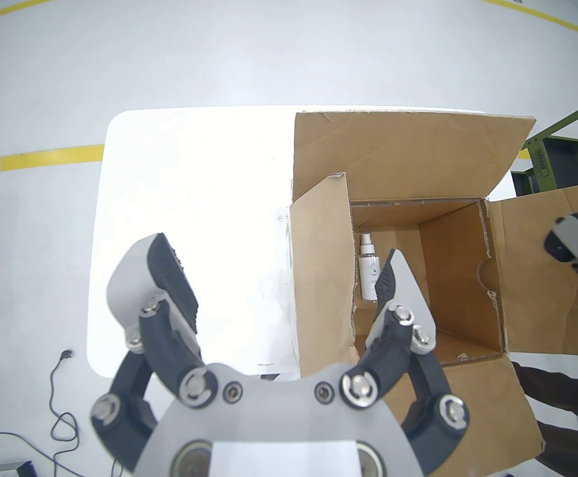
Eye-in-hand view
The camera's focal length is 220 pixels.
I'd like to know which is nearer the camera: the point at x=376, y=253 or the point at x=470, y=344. the point at x=470, y=344
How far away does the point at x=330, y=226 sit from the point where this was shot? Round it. 8 inches
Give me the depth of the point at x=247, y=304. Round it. 17 inches
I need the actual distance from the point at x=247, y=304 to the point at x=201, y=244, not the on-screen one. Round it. 6 inches
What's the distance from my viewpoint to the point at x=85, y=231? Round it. 18 inches
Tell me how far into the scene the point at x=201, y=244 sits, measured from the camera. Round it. 18 inches
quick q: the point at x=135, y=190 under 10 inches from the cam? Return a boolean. false
